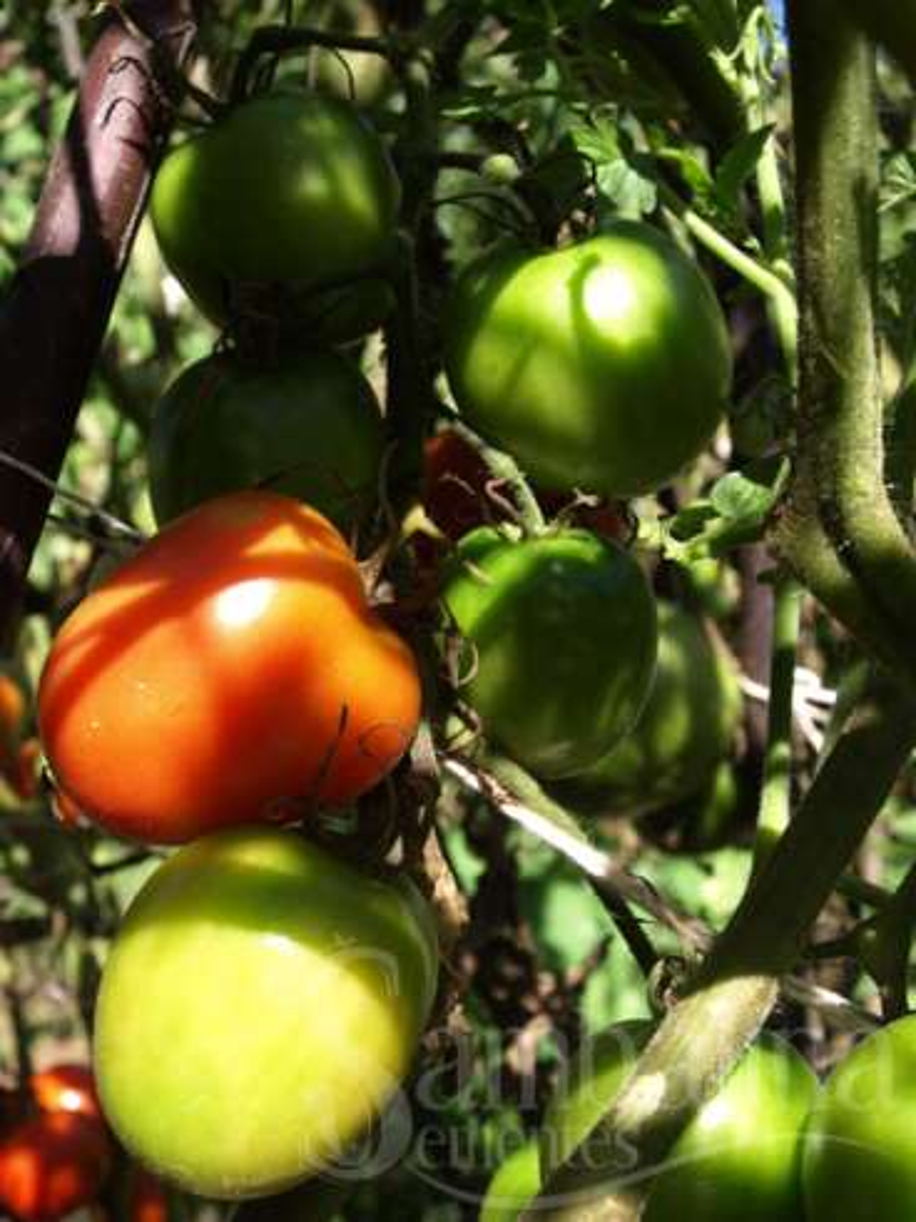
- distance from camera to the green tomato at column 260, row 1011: 0.506 m.
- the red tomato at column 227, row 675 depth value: 0.524 m.
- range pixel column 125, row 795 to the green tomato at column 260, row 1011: 0.051 m.
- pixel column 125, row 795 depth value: 0.525 m.
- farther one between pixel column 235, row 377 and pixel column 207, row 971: Pixel column 235, row 377.
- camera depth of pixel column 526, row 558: 0.616 m.
